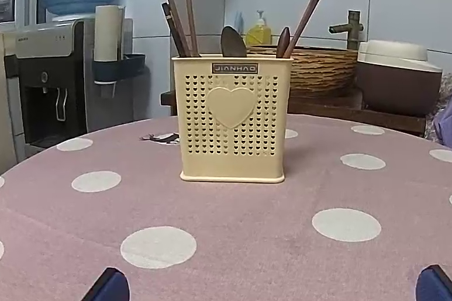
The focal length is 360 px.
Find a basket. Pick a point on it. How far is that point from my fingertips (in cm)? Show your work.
Where the fingertips would meet: pixel (275, 266), depth: about 12.9 cm
Basket: pixel (230, 100), depth: about 41.1 cm
Ahead = object depth - fingertip depth = 41.1 - 12.9 = 28.2 cm
Right of the fingertips: about -4.9 cm
Down from the fingertips: about -11.5 cm
Total distance = sqrt(ahead^2 + right^2 + down^2) = sqrt(28.2^2 + (-4.9)^2 + (-11.5)^2) = 30.8 cm
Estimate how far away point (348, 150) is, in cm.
58.9
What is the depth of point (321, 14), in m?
1.29
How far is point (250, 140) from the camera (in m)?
0.43
